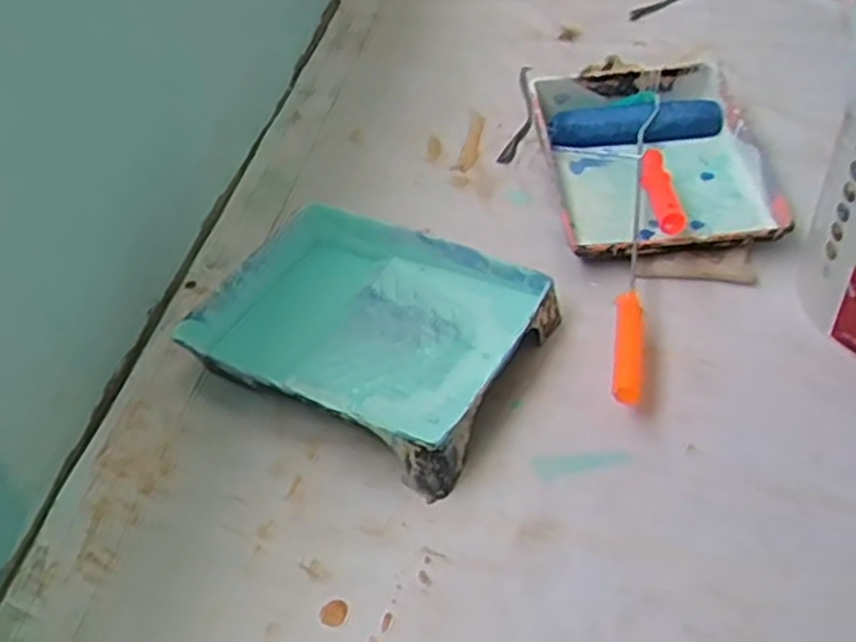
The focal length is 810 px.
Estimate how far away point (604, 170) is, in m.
1.045
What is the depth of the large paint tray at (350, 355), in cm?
91.5
